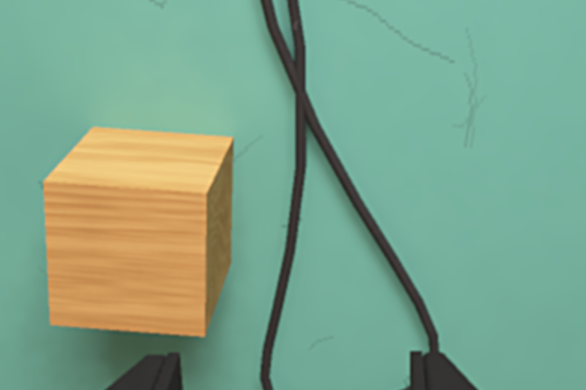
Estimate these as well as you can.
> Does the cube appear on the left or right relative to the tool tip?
left
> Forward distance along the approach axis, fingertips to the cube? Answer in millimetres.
about 83 millimeters
